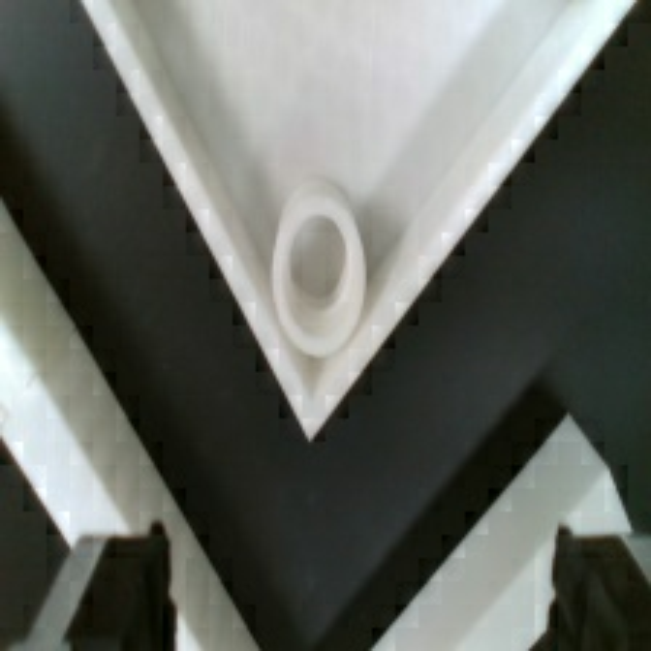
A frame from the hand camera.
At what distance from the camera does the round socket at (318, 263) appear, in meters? It's 0.185 meters away.
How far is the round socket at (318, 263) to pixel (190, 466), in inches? approx 3.0 inches
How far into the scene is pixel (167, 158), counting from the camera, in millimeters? Roughly 150 millimeters.
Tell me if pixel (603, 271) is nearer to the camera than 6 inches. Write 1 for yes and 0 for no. 0
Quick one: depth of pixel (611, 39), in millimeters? 177 millimeters.
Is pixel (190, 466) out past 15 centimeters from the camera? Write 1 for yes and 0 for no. 1
